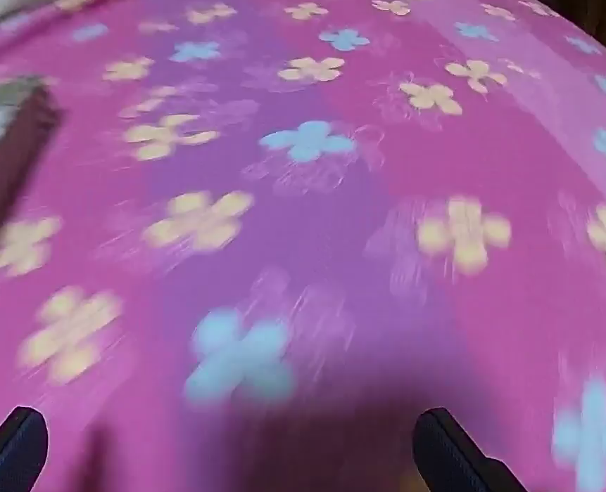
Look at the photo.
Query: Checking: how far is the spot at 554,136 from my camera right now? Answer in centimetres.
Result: 26.2 cm
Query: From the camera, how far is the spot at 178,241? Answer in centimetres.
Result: 18.6 cm
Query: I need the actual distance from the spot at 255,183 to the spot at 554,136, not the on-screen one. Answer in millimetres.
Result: 214 mm
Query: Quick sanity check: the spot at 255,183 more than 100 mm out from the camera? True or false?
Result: true
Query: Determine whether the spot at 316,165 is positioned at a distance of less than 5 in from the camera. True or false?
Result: false
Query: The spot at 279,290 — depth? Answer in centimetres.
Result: 17.0 cm
